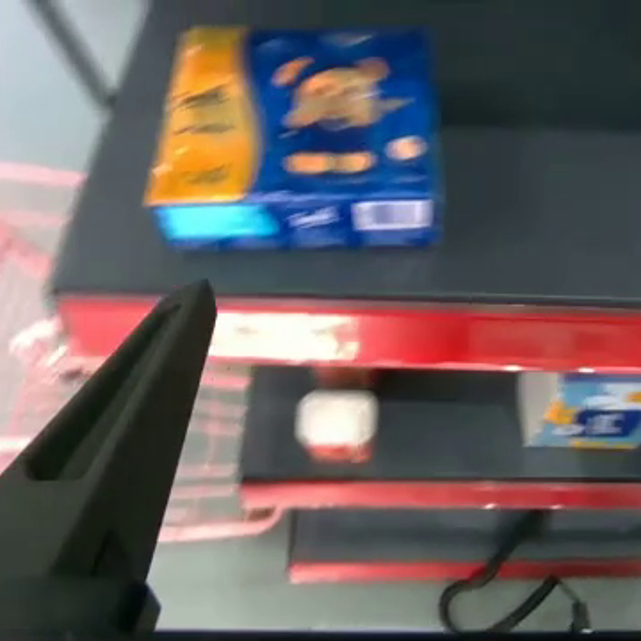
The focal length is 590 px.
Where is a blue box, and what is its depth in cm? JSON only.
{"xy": [298, 136], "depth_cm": 34.7}
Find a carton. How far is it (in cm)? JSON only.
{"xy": [597, 406], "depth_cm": 61.3}
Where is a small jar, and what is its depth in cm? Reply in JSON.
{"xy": [337, 422], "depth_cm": 68.4}
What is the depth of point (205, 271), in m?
0.369
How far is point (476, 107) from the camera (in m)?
0.432
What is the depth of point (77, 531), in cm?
7.3
